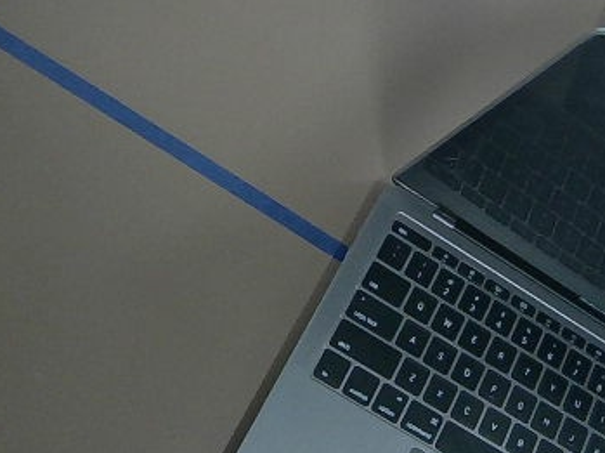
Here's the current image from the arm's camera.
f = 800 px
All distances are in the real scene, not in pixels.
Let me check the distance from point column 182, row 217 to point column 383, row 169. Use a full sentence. The 3D distance between point column 182, row 217 and point column 383, row 169 comes to 12.3 cm.
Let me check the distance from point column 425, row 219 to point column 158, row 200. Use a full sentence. The 3D distance between point column 425, row 219 and point column 158, row 200 comes to 15.7 cm.
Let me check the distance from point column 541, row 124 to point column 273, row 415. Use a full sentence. The 3D distance between point column 541, row 124 and point column 273, row 415 comes to 21.3 cm.
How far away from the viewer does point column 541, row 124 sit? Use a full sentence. The distance between the lens and point column 541, row 124 is 35.8 cm.
